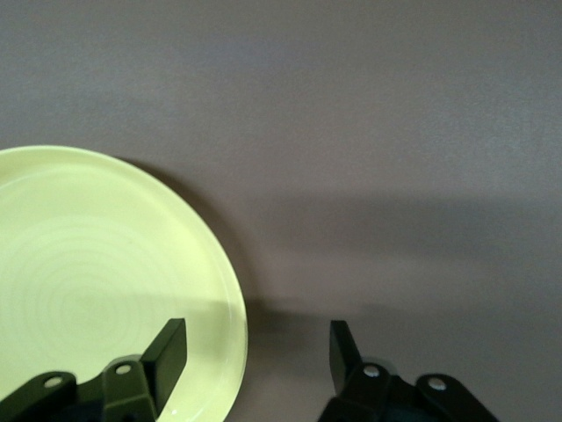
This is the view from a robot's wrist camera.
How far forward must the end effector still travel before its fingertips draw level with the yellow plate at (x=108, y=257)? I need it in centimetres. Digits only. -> 2.0
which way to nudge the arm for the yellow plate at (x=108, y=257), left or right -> left
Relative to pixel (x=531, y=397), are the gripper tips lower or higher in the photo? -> higher
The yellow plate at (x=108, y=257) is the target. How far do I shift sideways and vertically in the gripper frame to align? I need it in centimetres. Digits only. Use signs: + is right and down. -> -8.2, -3.4
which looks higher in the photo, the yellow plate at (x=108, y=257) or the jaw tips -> the yellow plate at (x=108, y=257)
